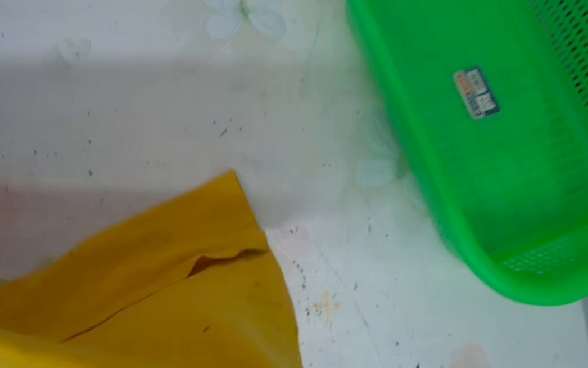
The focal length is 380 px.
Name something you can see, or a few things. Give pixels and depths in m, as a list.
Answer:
- bright green perforated basket [547, 79]: 0.425 m

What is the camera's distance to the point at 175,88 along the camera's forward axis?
39.6 cm

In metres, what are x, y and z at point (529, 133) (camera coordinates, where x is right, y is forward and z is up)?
(0.251, 0.407, 0.050)

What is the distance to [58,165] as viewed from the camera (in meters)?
0.364

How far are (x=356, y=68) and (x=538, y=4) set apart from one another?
21.5 centimetres

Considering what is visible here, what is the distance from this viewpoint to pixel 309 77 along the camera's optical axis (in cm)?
41.1

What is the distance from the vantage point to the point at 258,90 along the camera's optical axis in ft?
1.320

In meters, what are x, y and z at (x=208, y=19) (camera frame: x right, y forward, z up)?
(-0.096, 0.421, 0.171)

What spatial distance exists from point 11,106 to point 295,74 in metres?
0.291

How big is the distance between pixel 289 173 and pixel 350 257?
0.320ft

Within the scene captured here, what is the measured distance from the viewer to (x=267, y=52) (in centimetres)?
41.5

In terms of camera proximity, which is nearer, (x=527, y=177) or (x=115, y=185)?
(x=115, y=185)

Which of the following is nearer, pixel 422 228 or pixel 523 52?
pixel 422 228

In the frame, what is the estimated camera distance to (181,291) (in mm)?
327

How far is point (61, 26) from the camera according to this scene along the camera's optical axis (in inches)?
15.94

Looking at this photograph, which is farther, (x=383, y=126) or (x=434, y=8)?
(x=434, y=8)

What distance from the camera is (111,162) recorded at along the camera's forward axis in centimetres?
36.9

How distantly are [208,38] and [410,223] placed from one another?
0.282 metres
